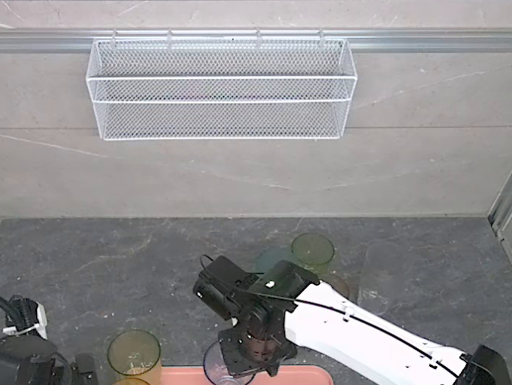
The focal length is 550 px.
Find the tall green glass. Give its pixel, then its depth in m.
(128, 348), 0.863 m
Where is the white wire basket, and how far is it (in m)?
(154, 99), 0.957 m
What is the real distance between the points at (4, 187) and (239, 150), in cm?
52.3
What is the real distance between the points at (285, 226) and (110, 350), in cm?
53.8
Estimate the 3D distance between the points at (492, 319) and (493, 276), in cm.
12.5
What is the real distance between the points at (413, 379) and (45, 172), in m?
0.909
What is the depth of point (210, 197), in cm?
122.2
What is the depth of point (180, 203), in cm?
124.7
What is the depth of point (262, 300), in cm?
60.7
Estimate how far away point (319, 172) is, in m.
1.184
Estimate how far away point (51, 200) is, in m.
1.233
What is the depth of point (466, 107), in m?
1.061
